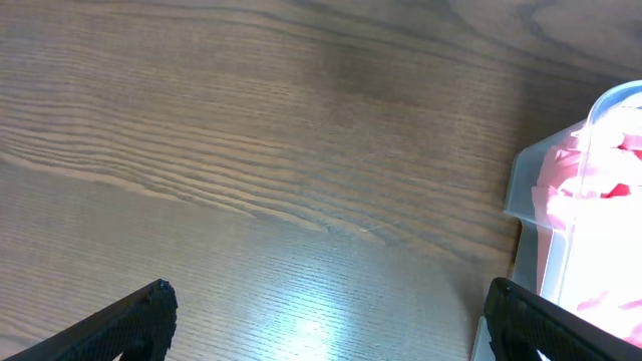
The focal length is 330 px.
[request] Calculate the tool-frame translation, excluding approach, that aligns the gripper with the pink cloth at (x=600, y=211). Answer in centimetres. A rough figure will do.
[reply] 19cm to the right / 4cm down
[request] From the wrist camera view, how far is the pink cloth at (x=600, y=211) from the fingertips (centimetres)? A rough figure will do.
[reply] about 22cm
